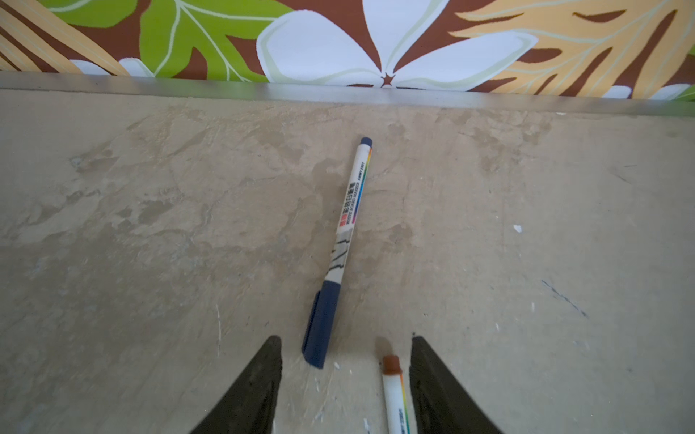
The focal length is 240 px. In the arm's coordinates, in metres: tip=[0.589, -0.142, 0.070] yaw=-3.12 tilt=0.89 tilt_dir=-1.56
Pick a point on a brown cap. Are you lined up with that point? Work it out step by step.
Brown cap: pixel (392, 366)
Where the gripper would land if lowered straight down: (342, 347)
Offset right in the image ≈ 0.027 m
Offset up in the image ≈ -0.008 m
Image right, in the arm's axes = (cos(yaw), sin(yaw)) = (cos(-3.12), sin(-3.12)) = (-1.000, -0.022)
Image up, in the arm's axes = (-sin(yaw), cos(yaw)) = (0.022, -1.000)
Move = offset right · image right + offset up · image up = 0.027 · (-1.000, -0.022) + (-0.008) · (0.022, -1.000) = (-0.027, 0.007) m
New position = tip + move = (0.589, -0.142) + (-0.027, 0.007) = (0.562, -0.135) m
Length of the move = √((-0.027)² + 0.007²) = 0.028 m
Lined up (within 0.02 m)? 0.028 ≥ 0.02, so no
